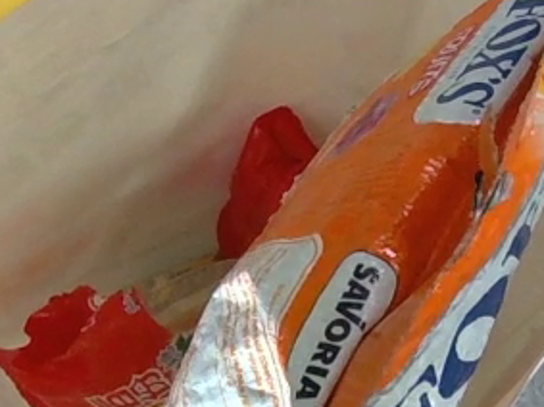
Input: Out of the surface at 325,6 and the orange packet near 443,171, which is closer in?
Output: It looks like the orange packet near 443,171 is nearer.
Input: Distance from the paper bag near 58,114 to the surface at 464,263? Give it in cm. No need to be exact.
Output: Just about 17 centimetres.
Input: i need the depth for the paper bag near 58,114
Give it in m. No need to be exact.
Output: The paper bag near 58,114 sits about 0.23 metres away.
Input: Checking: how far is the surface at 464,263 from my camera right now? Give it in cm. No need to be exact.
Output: It's about 9 centimetres away.
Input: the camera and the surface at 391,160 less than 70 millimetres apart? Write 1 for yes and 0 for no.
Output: 0
